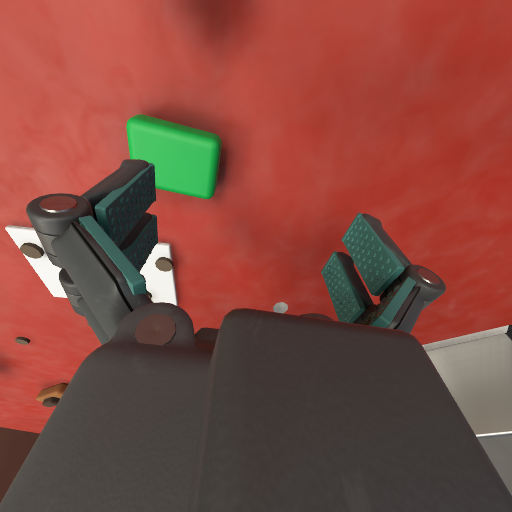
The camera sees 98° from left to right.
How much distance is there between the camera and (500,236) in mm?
298

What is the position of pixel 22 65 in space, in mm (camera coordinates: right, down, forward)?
(-189, -155, 179)

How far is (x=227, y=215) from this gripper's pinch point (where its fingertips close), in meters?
0.146

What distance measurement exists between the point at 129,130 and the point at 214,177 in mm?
78

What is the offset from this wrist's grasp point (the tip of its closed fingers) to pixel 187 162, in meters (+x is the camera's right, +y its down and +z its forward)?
(-0.061, -0.068, 0.067)

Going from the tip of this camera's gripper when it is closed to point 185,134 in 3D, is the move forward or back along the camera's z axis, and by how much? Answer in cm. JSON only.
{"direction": "forward", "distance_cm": 5.5}

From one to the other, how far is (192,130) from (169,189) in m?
0.059

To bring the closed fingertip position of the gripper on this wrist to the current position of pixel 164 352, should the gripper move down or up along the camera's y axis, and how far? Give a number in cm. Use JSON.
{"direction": "down", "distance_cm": 3.6}

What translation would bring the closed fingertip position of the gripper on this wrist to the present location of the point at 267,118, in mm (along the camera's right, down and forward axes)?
(12, -110, 70)

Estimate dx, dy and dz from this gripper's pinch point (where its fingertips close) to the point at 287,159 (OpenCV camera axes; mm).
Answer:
(34, -83, 95)

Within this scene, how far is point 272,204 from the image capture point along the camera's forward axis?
264mm

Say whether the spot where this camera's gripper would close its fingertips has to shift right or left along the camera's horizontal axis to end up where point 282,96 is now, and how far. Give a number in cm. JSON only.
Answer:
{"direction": "right", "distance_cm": 2.5}

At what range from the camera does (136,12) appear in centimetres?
16.1

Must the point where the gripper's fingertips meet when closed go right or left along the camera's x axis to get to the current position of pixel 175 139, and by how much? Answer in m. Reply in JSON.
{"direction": "left", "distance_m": 0.067}

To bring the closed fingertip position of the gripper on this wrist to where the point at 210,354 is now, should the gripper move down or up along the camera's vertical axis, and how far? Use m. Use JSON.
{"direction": "down", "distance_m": 0.038}

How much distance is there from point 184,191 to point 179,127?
0.055 m

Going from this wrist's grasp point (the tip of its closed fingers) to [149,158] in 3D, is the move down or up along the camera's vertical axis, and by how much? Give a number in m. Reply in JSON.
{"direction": "up", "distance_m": 0.070}

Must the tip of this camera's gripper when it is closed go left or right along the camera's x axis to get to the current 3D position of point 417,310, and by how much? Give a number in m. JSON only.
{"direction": "right", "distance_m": 0.063}

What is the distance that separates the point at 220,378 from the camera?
0.024 m

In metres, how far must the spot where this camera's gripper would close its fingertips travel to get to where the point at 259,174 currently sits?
0.127
